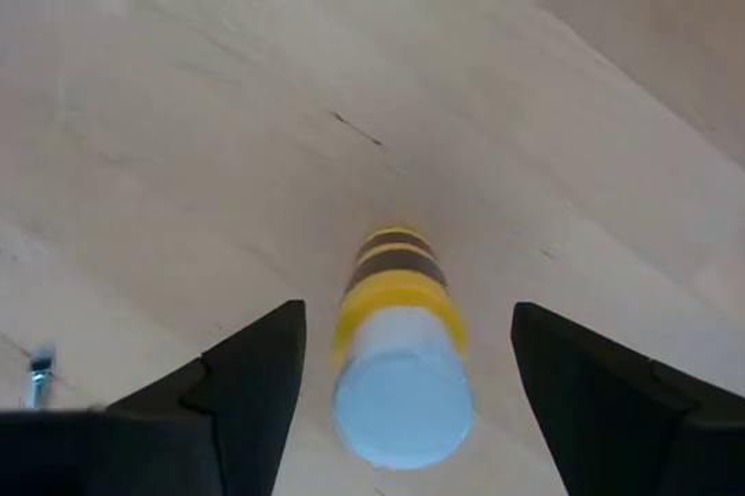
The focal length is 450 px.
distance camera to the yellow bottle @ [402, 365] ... 0.08 m
